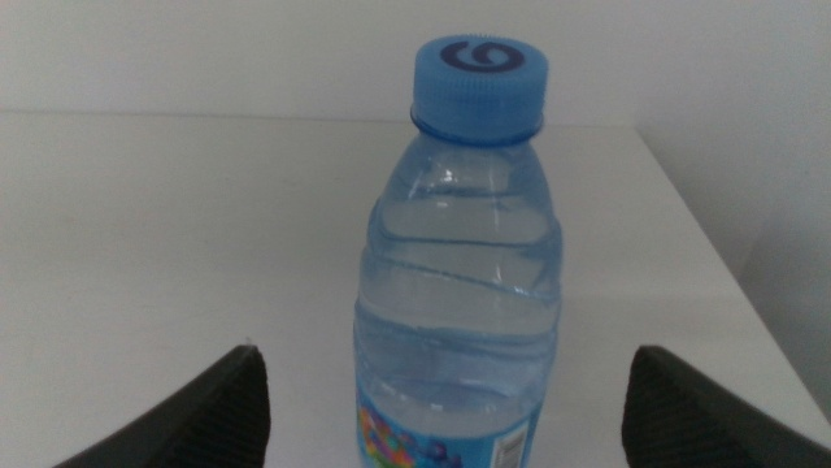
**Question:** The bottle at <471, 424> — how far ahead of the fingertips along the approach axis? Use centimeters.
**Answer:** 4.3

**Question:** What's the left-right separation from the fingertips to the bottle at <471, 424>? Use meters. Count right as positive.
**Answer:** +0.011

